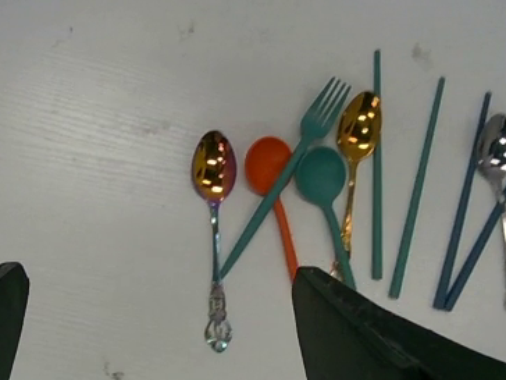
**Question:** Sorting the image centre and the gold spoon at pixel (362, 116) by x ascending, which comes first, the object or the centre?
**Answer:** the centre

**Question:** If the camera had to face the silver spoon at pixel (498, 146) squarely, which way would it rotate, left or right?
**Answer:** right

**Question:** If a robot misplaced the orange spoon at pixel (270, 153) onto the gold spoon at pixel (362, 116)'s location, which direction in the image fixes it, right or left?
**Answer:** left

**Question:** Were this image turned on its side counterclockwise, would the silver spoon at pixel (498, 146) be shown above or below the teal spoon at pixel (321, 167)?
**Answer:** above

